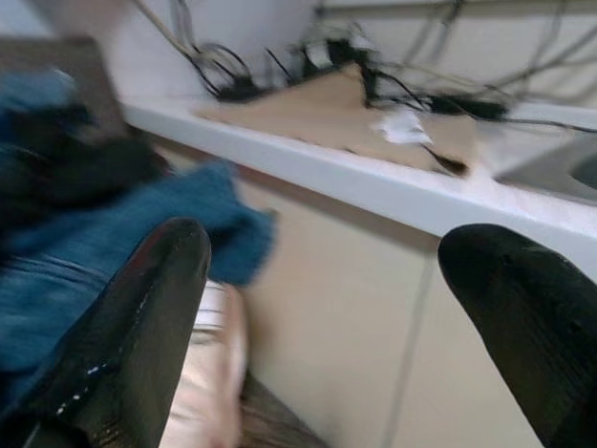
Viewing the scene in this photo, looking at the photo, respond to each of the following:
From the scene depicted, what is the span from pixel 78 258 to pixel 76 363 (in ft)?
0.582

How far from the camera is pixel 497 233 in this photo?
0.284ft

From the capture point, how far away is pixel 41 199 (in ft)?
0.812

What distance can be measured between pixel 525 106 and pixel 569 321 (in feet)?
2.482

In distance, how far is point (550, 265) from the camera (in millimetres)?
72

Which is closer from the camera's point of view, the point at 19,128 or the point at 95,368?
the point at 95,368

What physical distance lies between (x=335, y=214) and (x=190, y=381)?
0.210m

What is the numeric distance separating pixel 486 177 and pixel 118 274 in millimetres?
352

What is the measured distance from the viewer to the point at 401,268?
347 mm

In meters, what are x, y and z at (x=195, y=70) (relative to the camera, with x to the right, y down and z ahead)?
(-0.200, -0.298, 0.740)

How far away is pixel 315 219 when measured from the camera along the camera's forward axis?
1.348 ft

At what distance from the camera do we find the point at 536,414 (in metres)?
0.072

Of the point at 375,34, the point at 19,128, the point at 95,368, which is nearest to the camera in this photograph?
the point at 95,368

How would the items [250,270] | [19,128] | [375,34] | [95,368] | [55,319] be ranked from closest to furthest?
1. [95,368]
2. [55,319]
3. [250,270]
4. [19,128]
5. [375,34]

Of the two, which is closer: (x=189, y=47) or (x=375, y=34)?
(x=189, y=47)

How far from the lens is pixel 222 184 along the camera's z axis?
0.740 ft

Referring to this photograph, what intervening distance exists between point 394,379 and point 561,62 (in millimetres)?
601

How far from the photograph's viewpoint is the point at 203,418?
0.795ft

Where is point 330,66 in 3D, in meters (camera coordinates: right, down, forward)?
(0.068, -0.345, 0.838)

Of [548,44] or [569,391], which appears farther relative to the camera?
[548,44]

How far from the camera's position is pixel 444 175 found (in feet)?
1.133

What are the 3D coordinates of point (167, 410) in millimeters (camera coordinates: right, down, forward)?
(-26, 37, 77)

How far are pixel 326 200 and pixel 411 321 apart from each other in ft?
0.465
